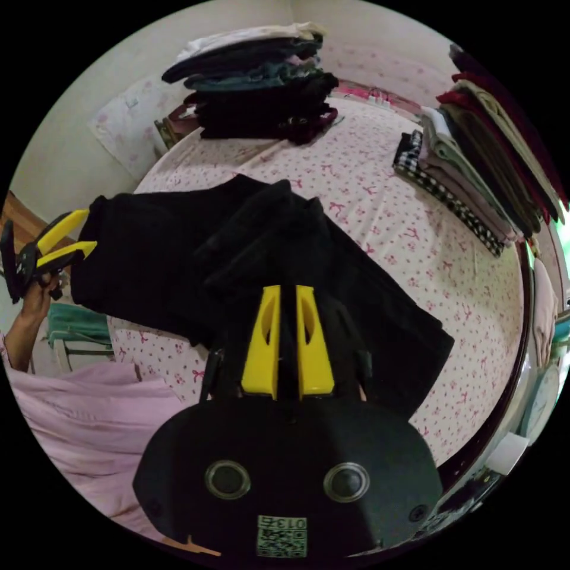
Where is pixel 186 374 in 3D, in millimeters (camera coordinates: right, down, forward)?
(-151, 128, 206)

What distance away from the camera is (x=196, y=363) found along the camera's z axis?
20.9cm

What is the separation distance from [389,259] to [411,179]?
0.24 metres

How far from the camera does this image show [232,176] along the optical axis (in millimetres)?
298

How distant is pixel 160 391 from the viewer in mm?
201

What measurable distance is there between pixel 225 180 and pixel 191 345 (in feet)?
1.06

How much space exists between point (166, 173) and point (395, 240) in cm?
61.5

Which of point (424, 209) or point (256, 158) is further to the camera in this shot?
point (256, 158)

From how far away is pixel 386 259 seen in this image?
225 mm

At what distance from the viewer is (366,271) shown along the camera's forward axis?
0.21m

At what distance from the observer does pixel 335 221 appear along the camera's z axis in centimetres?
24.7

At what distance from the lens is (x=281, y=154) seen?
0.31 metres

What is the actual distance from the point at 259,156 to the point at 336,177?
187 mm

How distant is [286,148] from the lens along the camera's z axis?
12.31 inches

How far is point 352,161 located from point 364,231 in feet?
0.65

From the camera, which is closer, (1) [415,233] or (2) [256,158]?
(1) [415,233]

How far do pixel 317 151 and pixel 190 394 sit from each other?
53.3cm

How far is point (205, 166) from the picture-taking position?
0.32 m

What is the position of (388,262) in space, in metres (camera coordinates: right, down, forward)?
(0.155, -0.041, 0.223)

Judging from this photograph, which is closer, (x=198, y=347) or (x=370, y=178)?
(x=198, y=347)

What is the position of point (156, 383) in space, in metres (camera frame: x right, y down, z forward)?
(-0.221, 0.159, 0.205)
